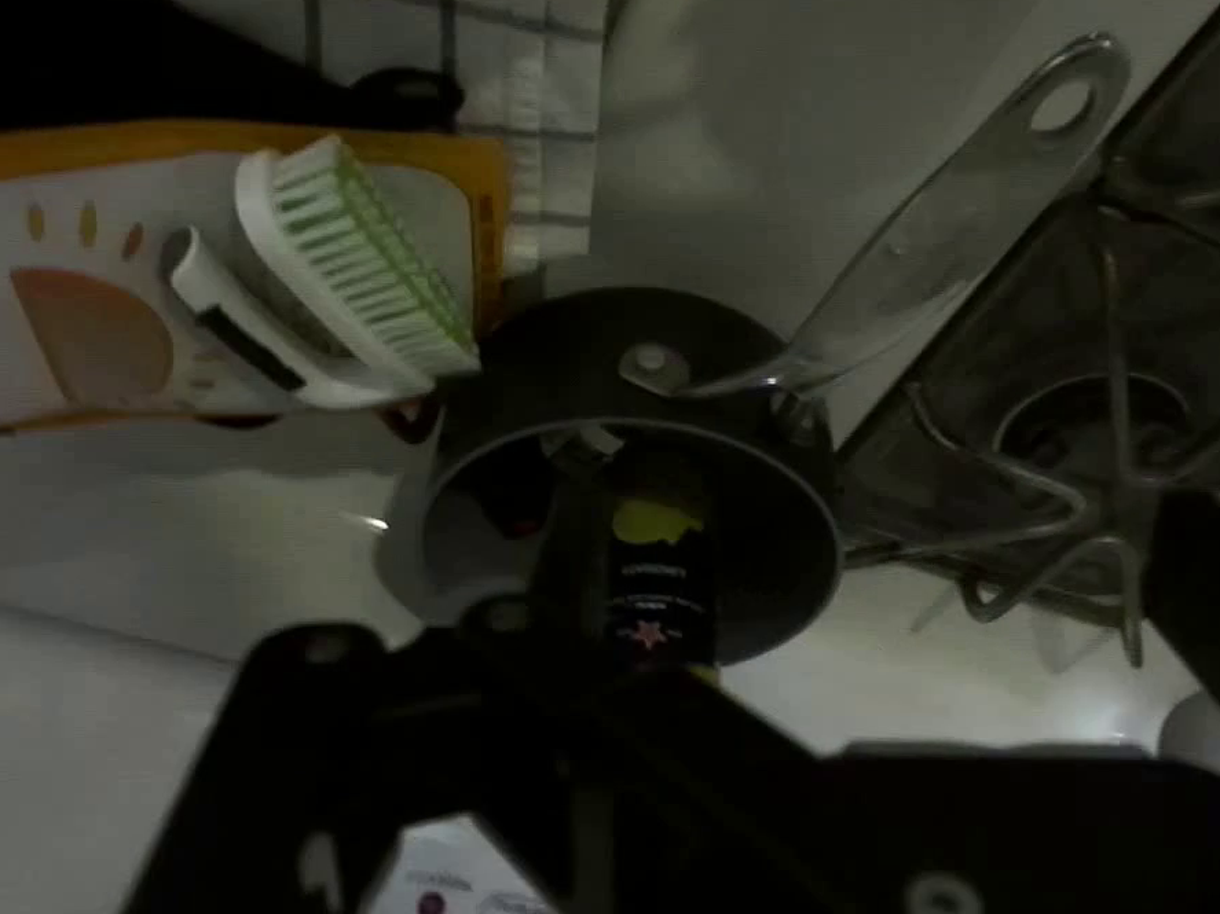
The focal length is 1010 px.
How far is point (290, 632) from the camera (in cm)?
10.9
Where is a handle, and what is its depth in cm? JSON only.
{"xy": [333, 386], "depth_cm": 34.9}
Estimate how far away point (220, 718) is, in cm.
9.7
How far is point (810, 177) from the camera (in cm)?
36.4
